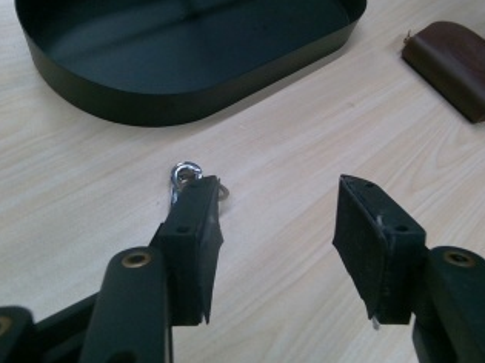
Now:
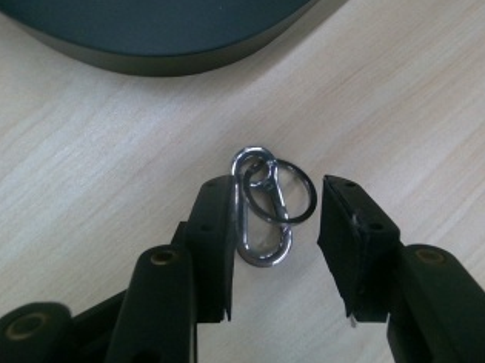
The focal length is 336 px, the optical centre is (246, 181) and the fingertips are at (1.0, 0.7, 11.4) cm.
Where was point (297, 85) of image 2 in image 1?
[220, 140]
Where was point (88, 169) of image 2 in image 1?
[72, 167]
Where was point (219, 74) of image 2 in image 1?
[170, 130]
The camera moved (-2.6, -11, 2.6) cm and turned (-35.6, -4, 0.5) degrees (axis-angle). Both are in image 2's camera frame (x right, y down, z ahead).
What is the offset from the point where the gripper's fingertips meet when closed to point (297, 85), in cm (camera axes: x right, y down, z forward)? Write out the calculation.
In image 1: (220, 140)
Lens distortion: small
Without the rotation = (220, 140) rotated by (35.6, 4, -0.5) degrees = (238, -127)
Disparity in y = -127 - 85 = -212 px
Pixels from centre = -127 - 181 = -308 px
Depth = (focal length * move down - pixels from centre * move ahead) / disparity = (336 * (-11) - (-308) * 2.6) / (-212) = (-3696 - (-800.8)) / (-212) = -2895.2 / (-212) = 13.7 cm
Right of the camera = (x - centre x) * depth / focal length = (297 - 246) * 13.7 / 336 = 2.1 cm
Down from the camera = (y - centre y) * depth / focal length = (85 - 181) * 13.7 / 336 = -3.9 cm
Offset = (right, down, depth) - fingertips = (2.1, -3.9, 13.7) - (1.0, 0.7, 11.4) = (1.1, -4.6, 2.3) cm
Between the fingers? no
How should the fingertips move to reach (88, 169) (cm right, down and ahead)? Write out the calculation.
In image 1: (72, 167)
Lens distortion: small
Without the rotation = (72, 167) rotated by (35.6, 4, -0.5) degrees = (60, -73)
Disparity in y = -73 - 169 = -242 px
Pixels from centre = -73 - 181 = -254 px
Depth = (focal length * move down - pixels from centre * move ahead) / disparity = (336 * (-11) - (-254) * 2.6) / (-242) = (-3696 - (-660.4)) / (-242) = -3035.6 / (-242) = 12.5 cm
Right of the camera = (x - centre x) * depth / focal length = (88 - 246) * 12.5 / 336 = -5.9 cm
Down from the camera = (y - centre y) * depth / focal length = (169 - 181) * 12.5 / 336 = -0.4 cm
Offset = (right, down, depth) - fingertips = (-5.9, -0.4, 12.5) - (1.0, 0.7, 11.4) = (-6.9, -1.1, 1.1) cm
Between the fingers? no
